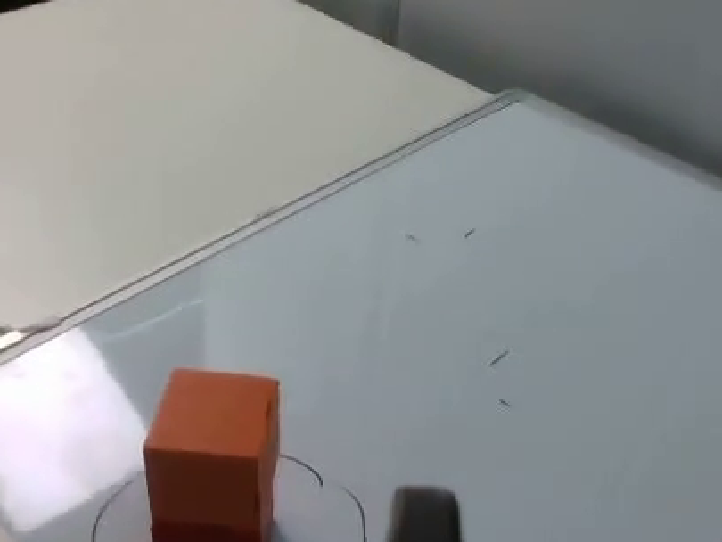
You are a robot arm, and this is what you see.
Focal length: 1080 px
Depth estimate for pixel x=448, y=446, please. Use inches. about 23.8in
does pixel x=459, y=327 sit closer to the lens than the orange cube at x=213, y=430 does no
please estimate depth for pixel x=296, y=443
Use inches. about 23.6in
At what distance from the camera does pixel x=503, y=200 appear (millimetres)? about 809mm
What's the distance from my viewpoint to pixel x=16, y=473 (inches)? about 22.6in
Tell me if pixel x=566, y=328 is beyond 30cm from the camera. yes
